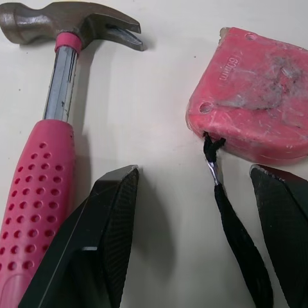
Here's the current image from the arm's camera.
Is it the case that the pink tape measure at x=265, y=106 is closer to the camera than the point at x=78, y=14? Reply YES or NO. YES
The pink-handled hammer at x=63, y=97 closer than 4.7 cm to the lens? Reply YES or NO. NO
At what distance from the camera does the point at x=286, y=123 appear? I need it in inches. roughly 3.6 in
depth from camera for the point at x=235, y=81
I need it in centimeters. roughly 10.1 cm
